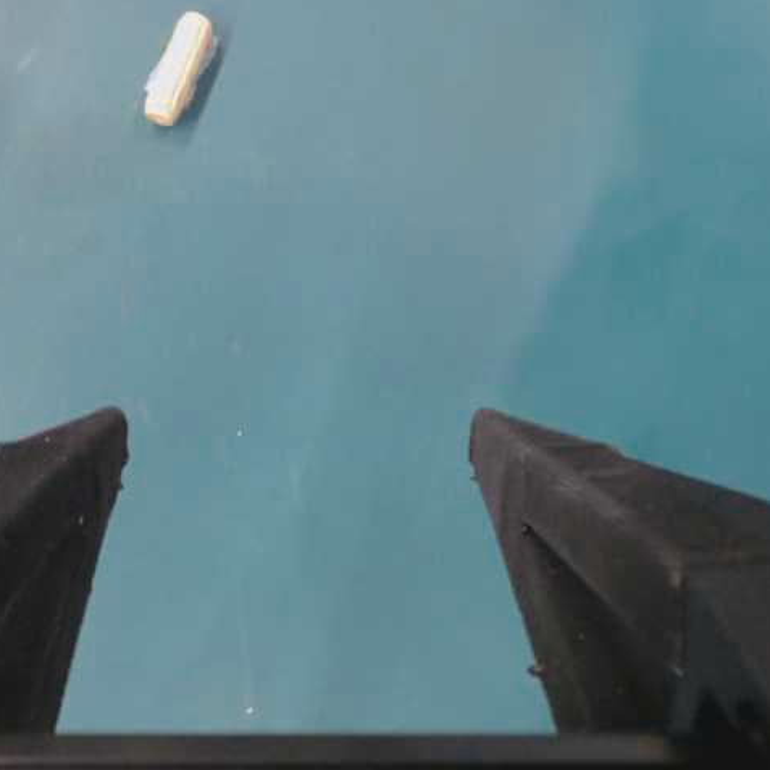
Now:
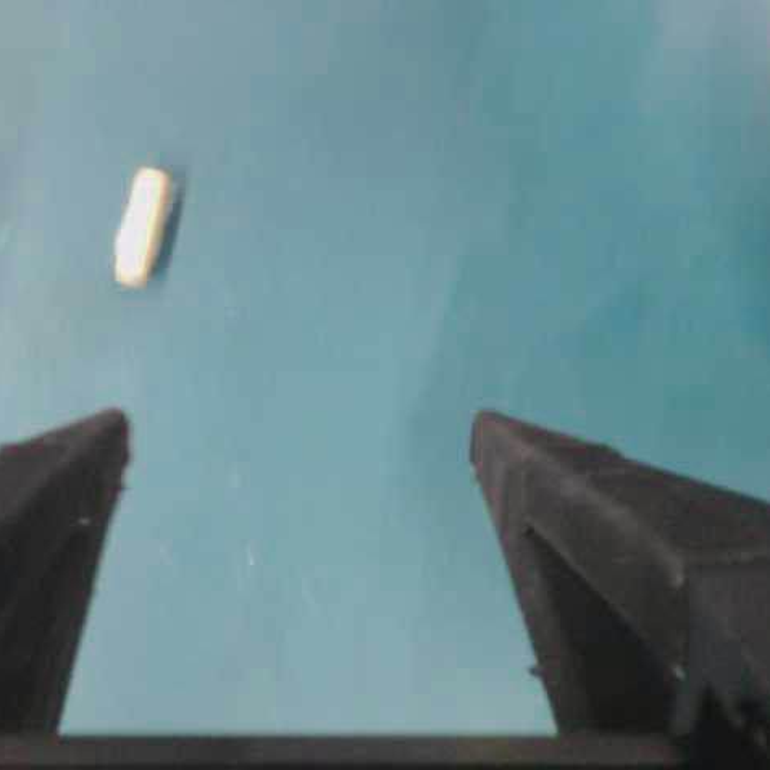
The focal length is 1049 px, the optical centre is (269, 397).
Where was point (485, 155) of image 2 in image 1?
[539, 61]
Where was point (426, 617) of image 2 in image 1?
[422, 530]
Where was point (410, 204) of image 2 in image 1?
[458, 97]
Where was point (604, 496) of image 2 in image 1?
on the gripper
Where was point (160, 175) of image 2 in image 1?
[204, 21]
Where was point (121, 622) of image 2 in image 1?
hidden
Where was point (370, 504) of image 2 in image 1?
[377, 401]
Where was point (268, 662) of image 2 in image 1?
[246, 556]
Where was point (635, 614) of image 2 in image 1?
on the gripper
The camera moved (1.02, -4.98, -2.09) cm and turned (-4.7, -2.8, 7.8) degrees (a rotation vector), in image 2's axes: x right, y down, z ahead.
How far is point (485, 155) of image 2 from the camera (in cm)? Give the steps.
In image 1: (539, 61)
Lens distortion: small
Corrected for the turn = (539, 61) rotated by (4.7, 2.8, -7.8) degrees = (547, -81)
Disparity in y = -81 − 155 = -236 px
Pixels from centre = -81 − 397 = -478 px
Depth = (focal length × move down − pixels from centre × move ahead) ÷ disparity = (1049 × (-4.98) − (-478) × (-2.09)) ÷ (-236) = (-5224.02 − 999.02) ÷ (-236) = -6223.04 ÷ (-236) = 26.4 cm
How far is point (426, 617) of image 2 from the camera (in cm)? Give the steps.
In image 1: (422, 530)
Lens distortion: small
Corrected for the turn = (422, 530) rotated by (4.7, 2.8, -7.8) degrees = (484, 419)
Disparity in y = 419 − 617 = -198 px
Pixels from centre = 419 − 397 = 22 px
Depth = (focal length × move down − pixels from centre × move ahead) ÷ disparity = (1049 × (-4.98) − 22 × (-2.09)) ÷ (-198) = (-5224.02 − (-45.98)) ÷ (-198) = -5178.04 ÷ (-198) = 26.2 cm
